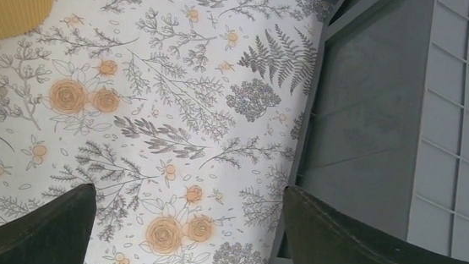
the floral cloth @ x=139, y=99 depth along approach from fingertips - 0.23 m
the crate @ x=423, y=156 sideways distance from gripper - Right 0.20 m
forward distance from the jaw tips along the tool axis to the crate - 0.11 m
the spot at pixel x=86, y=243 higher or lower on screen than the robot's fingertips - Lower
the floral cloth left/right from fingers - Left 0.06 m
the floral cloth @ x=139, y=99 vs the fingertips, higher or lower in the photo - Higher
